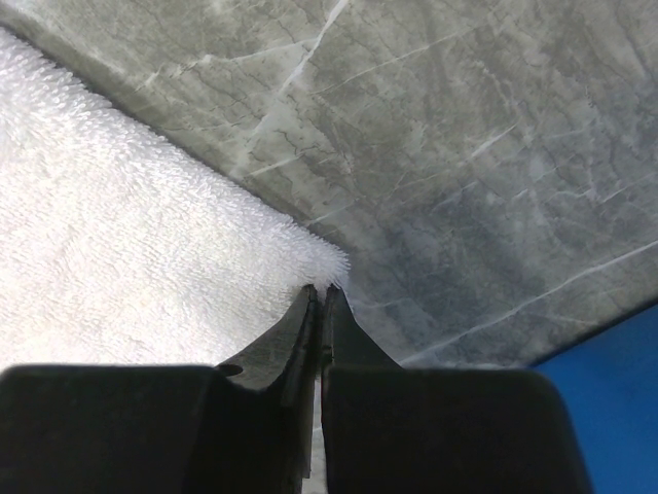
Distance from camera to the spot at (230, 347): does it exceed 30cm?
No.

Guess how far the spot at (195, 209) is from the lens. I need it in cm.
12.7

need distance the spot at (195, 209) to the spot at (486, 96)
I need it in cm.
10.0

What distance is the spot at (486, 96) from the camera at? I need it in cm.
12.9

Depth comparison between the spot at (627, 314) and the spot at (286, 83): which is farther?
spot at (627, 314)

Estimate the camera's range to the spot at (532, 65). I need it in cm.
12.7

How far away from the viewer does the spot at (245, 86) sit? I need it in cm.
11.8

